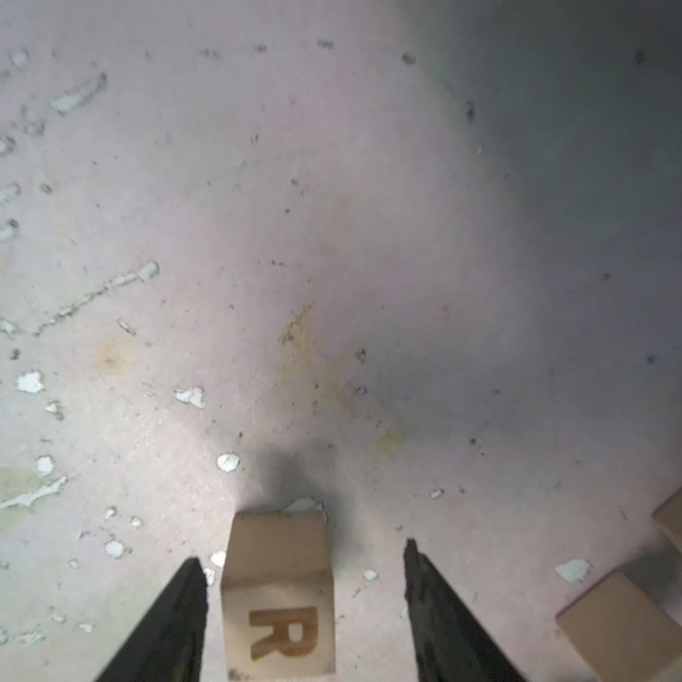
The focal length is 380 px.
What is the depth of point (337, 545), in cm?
13.2
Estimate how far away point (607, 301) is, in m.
0.12
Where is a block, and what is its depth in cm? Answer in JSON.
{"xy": [277, 572], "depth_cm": 10.2}
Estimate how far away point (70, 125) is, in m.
0.10
